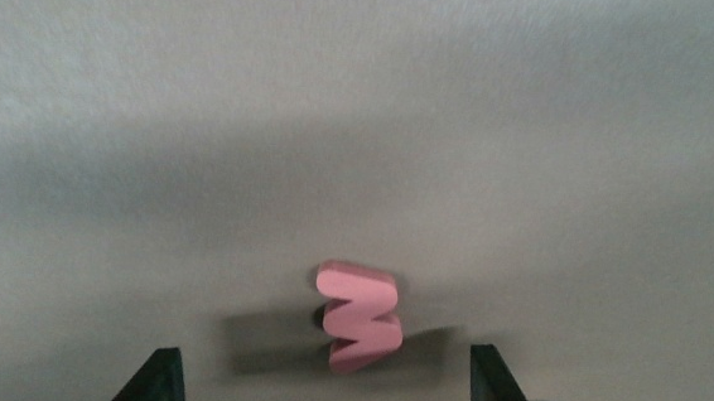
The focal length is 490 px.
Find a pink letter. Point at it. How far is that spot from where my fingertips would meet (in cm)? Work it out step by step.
Where the fingertips would meet: pixel (327, 352), depth ~ 16.4 cm
Pink letter: pixel (358, 317), depth ~ 15.2 cm
Forward = object depth - fingertip depth = 15.2 - 16.4 = -1.2 cm
Right of the fingertips ~ 1.1 cm
Down from the fingertips ~ -1.5 cm
Total distance = sqrt(forward**2 + right**2 + down**2) = sqrt((-1.2)**2 + 1.1**2 + (-1.5)**2) = 2.2 cm
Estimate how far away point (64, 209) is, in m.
0.152
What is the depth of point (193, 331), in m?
0.161
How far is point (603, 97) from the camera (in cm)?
14.5
